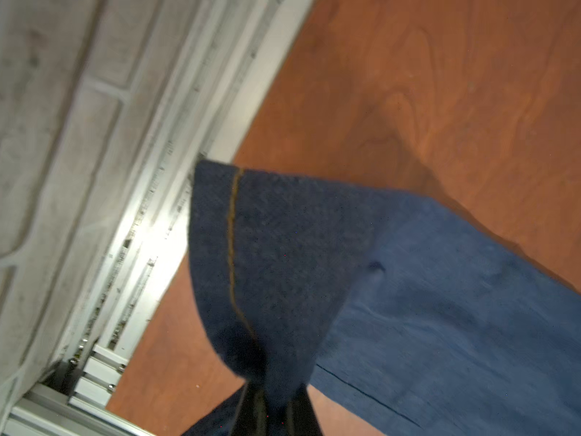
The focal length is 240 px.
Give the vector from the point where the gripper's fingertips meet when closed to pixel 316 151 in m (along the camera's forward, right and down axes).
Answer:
(0.112, 0.027, -0.104)

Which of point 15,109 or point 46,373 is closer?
point 15,109

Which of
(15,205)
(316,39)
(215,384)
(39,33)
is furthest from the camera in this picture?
(215,384)

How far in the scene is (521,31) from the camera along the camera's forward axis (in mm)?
194

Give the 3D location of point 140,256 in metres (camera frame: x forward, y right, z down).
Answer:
(0.236, -0.151, 0.036)

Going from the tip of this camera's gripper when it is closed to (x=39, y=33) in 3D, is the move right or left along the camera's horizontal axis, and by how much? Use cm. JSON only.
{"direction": "left", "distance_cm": 10.0}

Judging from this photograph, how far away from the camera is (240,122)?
215 mm

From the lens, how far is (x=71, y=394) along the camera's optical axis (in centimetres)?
26.1

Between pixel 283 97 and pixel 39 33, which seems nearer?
pixel 39 33

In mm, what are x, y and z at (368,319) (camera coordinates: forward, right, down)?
(229, 71, 88)

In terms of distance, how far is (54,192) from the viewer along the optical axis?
145 mm

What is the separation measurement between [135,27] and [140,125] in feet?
0.228

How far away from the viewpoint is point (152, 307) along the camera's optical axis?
0.240 metres

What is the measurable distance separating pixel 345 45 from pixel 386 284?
186mm

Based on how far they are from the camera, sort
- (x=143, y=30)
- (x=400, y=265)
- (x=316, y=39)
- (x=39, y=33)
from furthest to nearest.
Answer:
(x=400, y=265), (x=316, y=39), (x=143, y=30), (x=39, y=33)

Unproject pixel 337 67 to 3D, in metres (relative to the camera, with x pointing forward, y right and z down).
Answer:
(0.193, 0.035, -0.108)

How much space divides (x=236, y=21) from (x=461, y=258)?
0.275 metres

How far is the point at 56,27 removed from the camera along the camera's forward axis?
0.103 m

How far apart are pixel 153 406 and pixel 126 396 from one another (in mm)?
30

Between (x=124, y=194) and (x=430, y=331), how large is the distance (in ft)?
1.019

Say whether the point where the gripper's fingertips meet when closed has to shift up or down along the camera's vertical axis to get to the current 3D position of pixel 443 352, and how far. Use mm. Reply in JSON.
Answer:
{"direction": "down", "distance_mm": 67}

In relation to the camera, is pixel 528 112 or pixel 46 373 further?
pixel 46 373

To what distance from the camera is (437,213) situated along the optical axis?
21.7 cm

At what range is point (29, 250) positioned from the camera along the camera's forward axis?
148 mm

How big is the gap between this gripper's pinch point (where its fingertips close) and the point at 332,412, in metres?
0.214

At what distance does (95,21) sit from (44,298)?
19.8 centimetres

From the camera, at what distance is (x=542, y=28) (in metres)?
0.194
